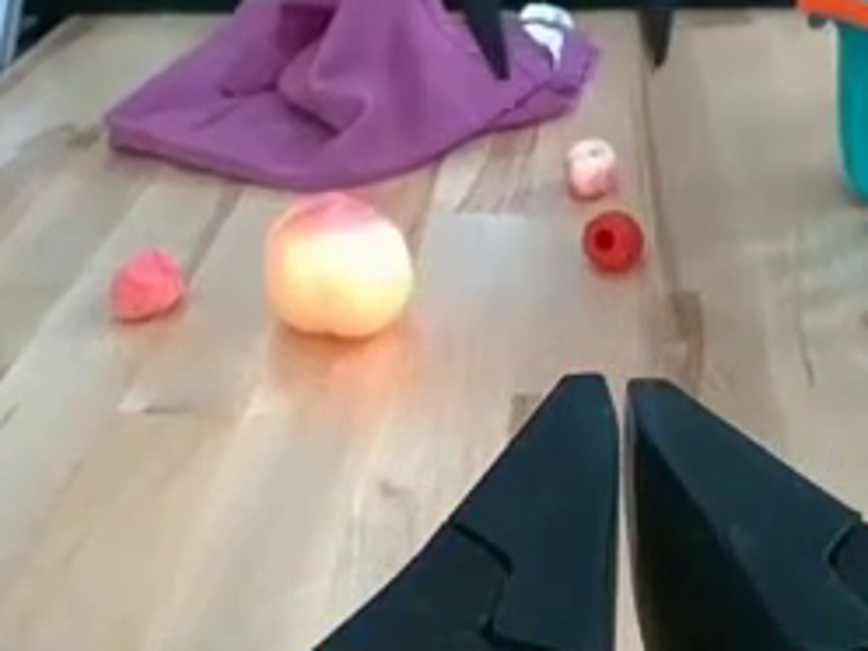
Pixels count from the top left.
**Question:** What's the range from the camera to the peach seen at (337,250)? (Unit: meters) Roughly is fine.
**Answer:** 0.39 meters

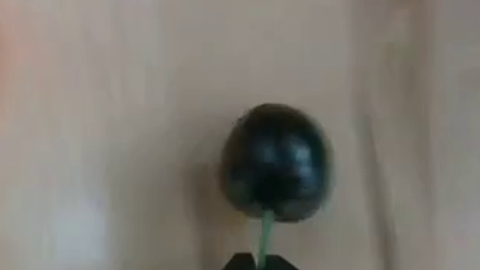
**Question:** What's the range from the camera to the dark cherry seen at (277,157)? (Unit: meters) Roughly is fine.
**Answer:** 0.10 meters

